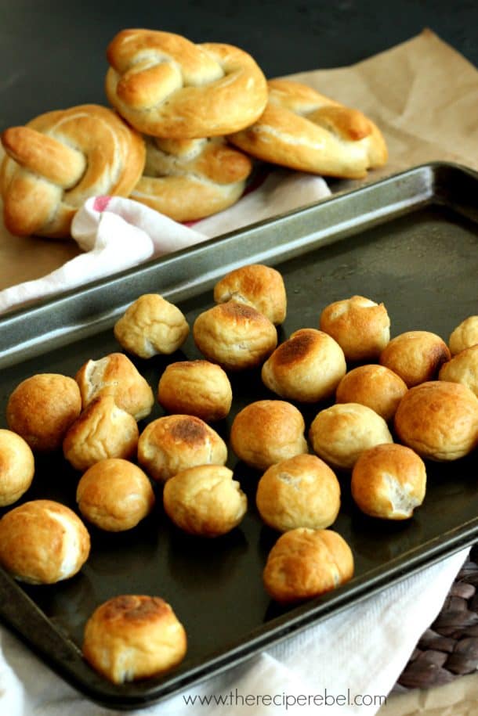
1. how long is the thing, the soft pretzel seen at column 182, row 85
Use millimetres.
Approximately 105mm
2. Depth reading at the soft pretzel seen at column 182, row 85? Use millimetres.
Approximately 1056mm
